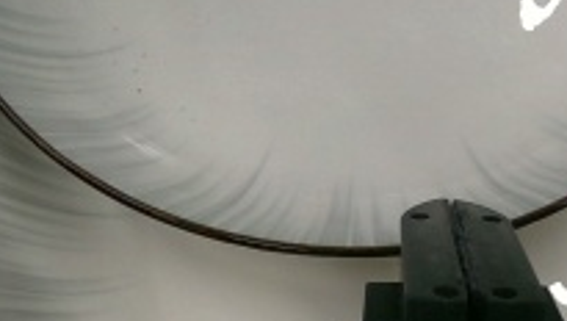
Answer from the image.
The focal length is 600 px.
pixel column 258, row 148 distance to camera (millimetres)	157
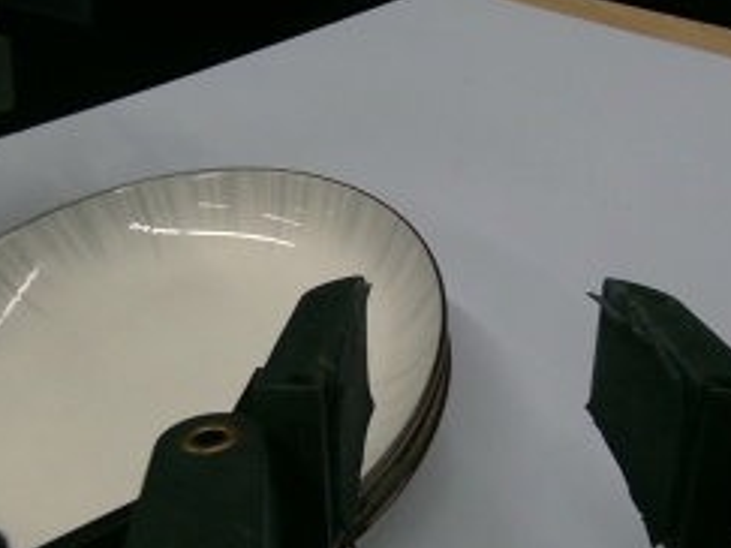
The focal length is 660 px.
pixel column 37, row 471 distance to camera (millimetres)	214
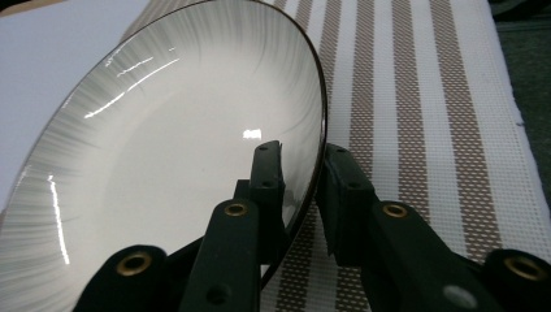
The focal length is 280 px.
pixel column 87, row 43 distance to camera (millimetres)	302
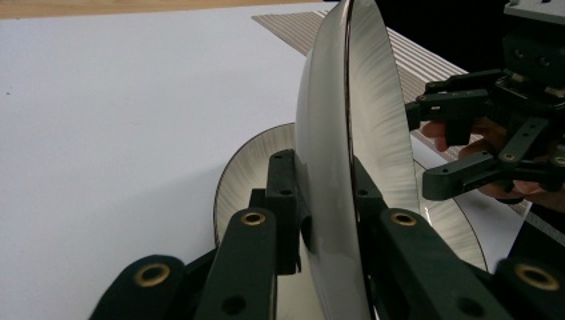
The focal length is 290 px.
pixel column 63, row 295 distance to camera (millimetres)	154
